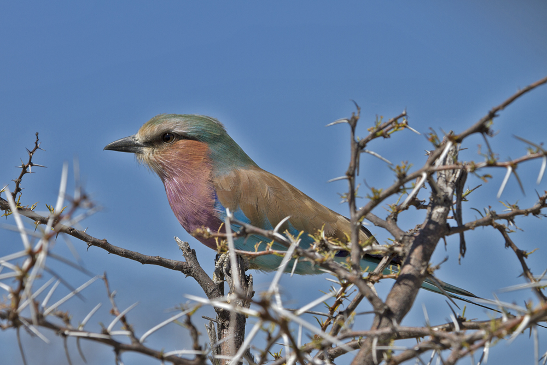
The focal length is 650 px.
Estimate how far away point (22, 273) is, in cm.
24.0
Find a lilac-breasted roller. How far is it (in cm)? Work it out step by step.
Position in the image: (233, 187)
Endpoints: (132, 135), (471, 294)
Span in the image = √((471 - 132)² + (294 - 135)²) = 374 px
Physical span ≈ 24.0 cm
Depth = focal length × physical span / span in the image = 650 × 24.0 / 374 = 41.7 cm
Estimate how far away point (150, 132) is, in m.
0.441
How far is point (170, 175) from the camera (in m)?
0.432
